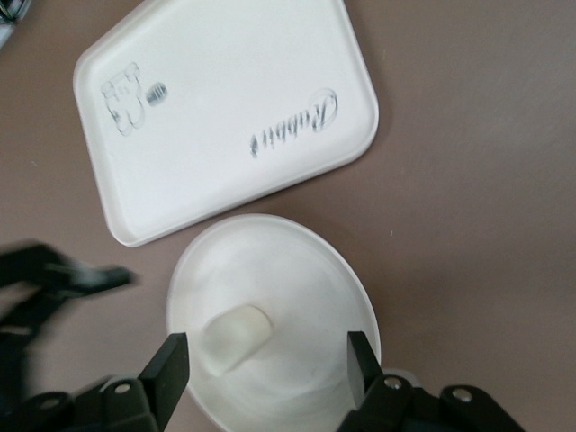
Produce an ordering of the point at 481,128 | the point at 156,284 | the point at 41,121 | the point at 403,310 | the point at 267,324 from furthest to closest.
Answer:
the point at 41,121 → the point at 156,284 → the point at 267,324 → the point at 403,310 → the point at 481,128

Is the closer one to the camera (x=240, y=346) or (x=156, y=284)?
(x=240, y=346)

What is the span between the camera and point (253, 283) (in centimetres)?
30.7

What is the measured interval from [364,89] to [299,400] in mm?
257

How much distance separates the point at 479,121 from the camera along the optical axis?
235 millimetres

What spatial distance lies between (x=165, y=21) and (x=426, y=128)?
27.0cm

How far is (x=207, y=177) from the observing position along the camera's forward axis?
327mm

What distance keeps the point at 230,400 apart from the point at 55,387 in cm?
29.9

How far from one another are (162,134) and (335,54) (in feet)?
0.611

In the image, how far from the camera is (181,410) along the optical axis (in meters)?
0.362

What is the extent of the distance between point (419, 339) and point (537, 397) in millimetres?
78

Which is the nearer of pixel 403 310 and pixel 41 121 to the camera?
pixel 403 310

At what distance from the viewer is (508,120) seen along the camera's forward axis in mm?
227

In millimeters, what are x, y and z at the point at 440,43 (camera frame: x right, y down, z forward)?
(105, -122, 242)

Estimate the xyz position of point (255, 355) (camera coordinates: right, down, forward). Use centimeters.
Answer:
(-3.1, 12.4, 31.1)

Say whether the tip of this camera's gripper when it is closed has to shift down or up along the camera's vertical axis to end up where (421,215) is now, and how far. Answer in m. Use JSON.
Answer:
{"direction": "up", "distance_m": 0.061}

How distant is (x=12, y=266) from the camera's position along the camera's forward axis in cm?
21.4

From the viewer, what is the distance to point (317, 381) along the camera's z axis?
0.286m

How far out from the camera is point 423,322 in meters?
0.256

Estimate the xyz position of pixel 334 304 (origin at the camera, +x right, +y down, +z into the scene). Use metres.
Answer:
(0.034, 0.068, 0.272)

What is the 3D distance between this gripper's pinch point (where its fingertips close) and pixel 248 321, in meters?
0.133

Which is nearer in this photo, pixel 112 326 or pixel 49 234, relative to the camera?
pixel 112 326

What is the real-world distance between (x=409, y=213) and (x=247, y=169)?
0.466 feet

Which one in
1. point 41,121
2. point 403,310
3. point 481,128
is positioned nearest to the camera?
point 481,128

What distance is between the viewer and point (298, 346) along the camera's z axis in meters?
0.292

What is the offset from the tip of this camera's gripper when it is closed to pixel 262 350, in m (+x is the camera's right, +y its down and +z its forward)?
(-0.014, 0.058, 0.144)

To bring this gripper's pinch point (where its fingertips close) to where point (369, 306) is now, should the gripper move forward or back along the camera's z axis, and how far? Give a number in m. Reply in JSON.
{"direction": "forward", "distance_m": 0.095}
